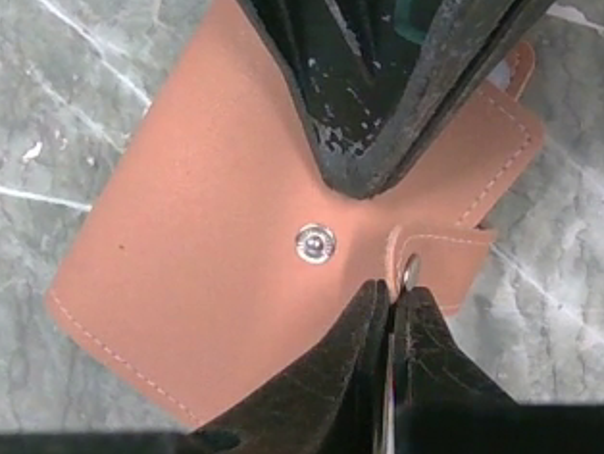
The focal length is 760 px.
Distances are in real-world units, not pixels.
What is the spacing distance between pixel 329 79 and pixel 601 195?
79 millimetres

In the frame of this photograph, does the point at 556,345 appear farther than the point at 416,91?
Yes

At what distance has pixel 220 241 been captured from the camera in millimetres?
173

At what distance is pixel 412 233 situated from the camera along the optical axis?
0.526 ft

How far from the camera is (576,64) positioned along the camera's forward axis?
0.17 metres

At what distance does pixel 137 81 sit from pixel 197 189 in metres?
0.04

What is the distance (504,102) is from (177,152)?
0.07 meters

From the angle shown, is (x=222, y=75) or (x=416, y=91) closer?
(x=416, y=91)

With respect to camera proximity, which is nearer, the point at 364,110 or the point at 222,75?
the point at 364,110

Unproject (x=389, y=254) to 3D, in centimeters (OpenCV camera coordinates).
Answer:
(1.9, 0.6, 16.0)

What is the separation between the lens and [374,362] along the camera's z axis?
0.342 feet

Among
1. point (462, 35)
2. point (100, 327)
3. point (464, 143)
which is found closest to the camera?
point (462, 35)

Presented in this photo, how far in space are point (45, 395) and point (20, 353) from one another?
0.01 metres

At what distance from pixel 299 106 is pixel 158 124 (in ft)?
0.13

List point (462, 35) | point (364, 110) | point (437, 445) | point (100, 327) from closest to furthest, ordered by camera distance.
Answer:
point (437, 445), point (462, 35), point (364, 110), point (100, 327)

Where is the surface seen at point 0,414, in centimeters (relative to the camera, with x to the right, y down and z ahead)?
(-8.1, 5.1, 22.2)

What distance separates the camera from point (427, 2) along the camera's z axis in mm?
108

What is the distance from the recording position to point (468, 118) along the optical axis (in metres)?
0.16

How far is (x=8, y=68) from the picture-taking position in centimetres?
20.3

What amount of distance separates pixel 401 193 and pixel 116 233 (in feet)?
0.21

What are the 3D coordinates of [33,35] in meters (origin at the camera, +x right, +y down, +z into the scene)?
(-0.066, -0.048, 0.200)

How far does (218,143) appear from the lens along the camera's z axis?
0.557 ft

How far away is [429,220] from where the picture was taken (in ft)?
0.54
